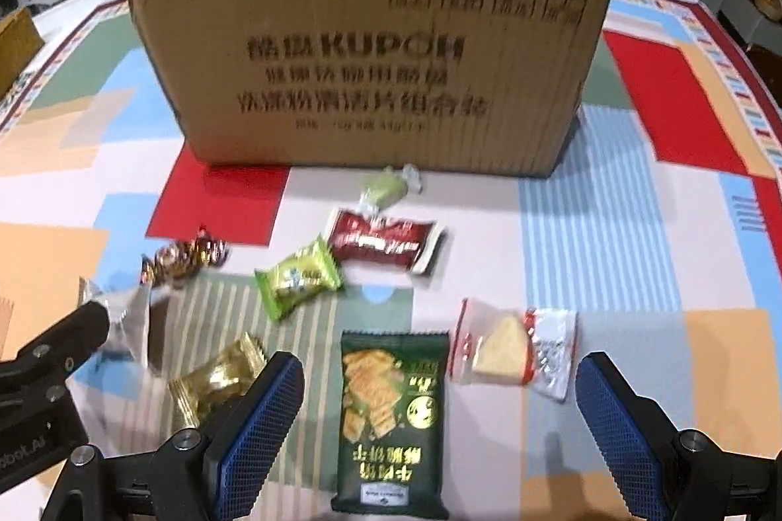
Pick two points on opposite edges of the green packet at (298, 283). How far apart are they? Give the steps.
Physical span ≈ 2.5 cm
Endpoints: (285, 258), (308, 300)
Apparent span = √((308 - 285)² + (300 - 258)²) = 48 px
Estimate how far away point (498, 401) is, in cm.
18.5
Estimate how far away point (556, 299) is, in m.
0.212
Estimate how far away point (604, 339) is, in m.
0.201
